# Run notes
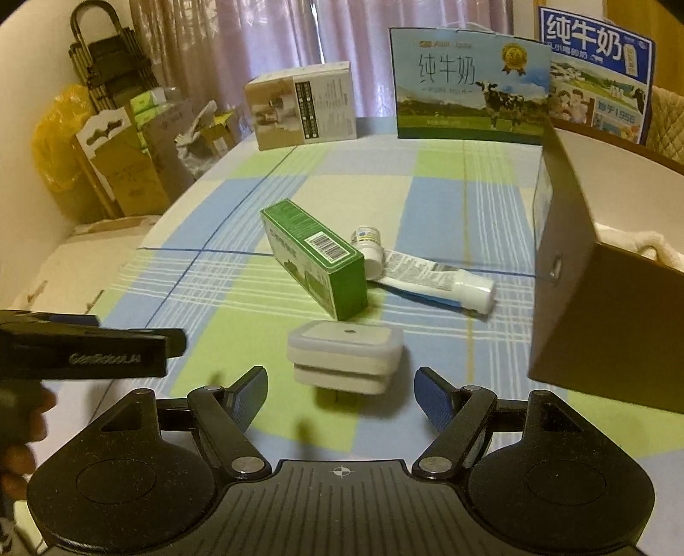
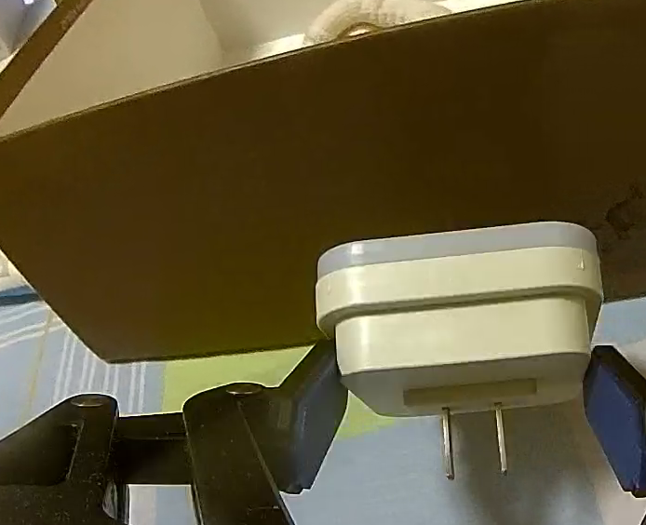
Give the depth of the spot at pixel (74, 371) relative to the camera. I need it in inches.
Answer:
12.1
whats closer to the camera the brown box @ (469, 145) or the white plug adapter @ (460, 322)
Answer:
white plug adapter
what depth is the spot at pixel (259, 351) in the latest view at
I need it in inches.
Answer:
10.9
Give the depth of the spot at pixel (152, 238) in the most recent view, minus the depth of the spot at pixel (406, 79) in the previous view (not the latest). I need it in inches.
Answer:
-7.4
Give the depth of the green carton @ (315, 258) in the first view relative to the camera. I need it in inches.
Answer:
8.8
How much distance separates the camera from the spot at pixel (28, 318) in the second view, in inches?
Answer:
13.7
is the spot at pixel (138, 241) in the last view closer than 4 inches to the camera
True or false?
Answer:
False
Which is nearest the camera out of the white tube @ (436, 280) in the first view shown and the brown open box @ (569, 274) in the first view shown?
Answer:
brown open box
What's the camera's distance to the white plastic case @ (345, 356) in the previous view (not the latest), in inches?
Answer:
6.7
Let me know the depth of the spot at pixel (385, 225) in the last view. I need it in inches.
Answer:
8.3
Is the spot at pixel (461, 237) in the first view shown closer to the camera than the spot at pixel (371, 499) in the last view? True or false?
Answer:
False
